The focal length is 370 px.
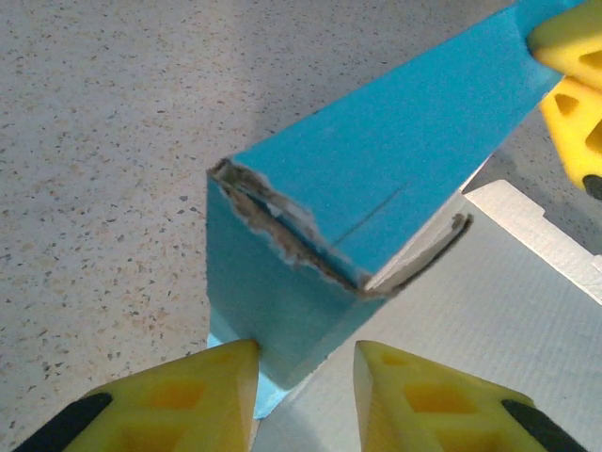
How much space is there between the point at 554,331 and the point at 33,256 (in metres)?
0.274

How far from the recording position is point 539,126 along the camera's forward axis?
0.323 meters

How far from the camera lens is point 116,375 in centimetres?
14.7

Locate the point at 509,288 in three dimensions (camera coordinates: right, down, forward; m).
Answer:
(0.124, 0.038, 0.216)

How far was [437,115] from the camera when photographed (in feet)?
0.222

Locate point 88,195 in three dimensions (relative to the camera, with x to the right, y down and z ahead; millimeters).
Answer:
(-110, -16, 188)

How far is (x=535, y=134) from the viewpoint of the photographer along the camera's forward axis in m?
0.315

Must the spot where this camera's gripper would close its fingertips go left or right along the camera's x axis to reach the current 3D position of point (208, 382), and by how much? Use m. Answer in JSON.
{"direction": "left", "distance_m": 0.019}

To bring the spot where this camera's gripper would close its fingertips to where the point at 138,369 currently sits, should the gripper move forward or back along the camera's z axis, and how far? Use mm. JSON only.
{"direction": "forward", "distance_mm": 57}

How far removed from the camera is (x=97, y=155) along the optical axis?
203 mm

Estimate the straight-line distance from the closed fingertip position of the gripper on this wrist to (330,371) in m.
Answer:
0.082

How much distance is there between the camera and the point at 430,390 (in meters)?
0.070

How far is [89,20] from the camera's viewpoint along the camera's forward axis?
0.872ft

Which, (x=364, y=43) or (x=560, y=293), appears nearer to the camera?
(x=560, y=293)

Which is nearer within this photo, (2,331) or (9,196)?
(2,331)

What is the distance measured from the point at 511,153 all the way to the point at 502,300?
13.9cm

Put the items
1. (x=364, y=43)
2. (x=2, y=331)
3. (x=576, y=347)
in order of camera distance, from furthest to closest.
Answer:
(x=364, y=43), (x=576, y=347), (x=2, y=331)

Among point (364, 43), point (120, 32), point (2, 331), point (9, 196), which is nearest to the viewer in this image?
point (2, 331)

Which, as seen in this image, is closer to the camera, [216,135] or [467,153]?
[467,153]

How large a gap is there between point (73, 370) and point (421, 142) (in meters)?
0.156

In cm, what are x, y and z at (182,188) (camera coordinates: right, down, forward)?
(-6.6, -2.0, 20.4)

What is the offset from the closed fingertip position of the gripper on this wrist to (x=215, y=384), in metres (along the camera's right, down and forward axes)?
(-0.017, -0.005, -0.025)

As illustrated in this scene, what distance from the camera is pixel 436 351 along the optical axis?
18.4cm

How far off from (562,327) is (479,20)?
1.207 ft

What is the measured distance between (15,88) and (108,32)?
8.1 centimetres

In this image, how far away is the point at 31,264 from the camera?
0.537 ft

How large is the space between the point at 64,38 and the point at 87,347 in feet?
0.717
